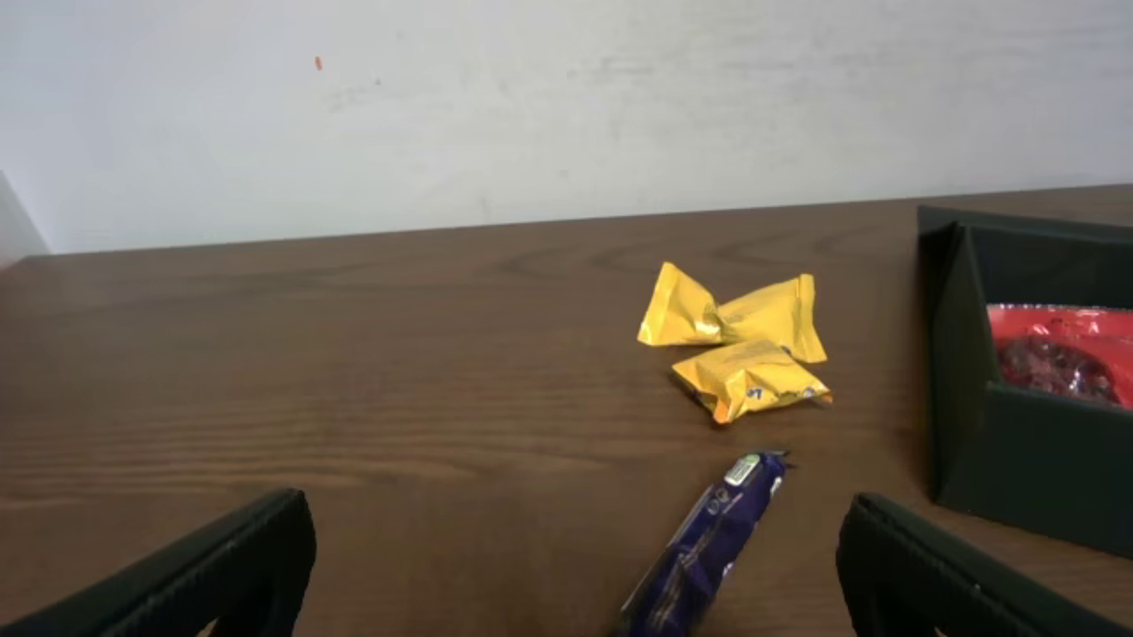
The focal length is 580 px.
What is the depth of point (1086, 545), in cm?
25.6
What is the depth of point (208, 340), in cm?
43.9
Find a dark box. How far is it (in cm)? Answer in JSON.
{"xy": [1032, 450], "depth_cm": 24.0}
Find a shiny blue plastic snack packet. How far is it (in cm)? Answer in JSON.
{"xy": [670, 600], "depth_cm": 21.5}
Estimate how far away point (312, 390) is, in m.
0.383
